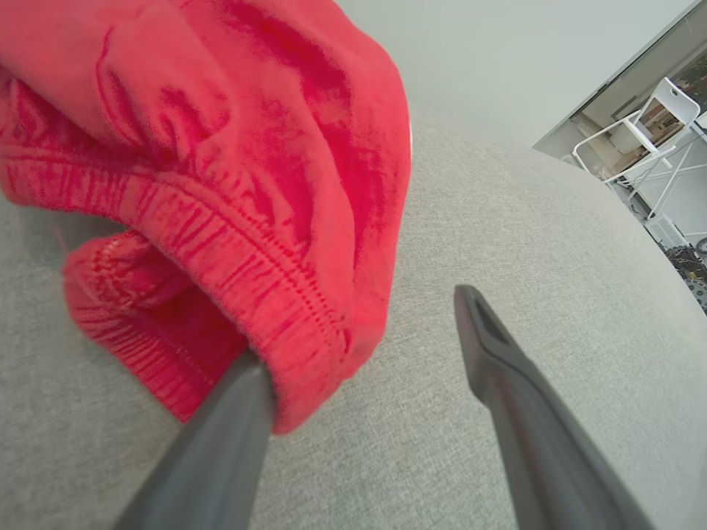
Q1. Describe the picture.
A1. A gripper's two grey fingers reach towards a red garment lying on a grey fabric surface, with a white metal frame in the background.

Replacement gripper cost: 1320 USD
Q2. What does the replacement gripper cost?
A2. The replacement gripper costs 1320 USD.

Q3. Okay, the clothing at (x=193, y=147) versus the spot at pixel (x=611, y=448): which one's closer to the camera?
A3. clothing at (x=193, y=147)

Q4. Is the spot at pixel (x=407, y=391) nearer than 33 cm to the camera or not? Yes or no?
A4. Yes

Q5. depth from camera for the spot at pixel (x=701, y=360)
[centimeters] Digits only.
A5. 45.9

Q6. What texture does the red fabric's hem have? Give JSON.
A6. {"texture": "gathered and wrinkled"}

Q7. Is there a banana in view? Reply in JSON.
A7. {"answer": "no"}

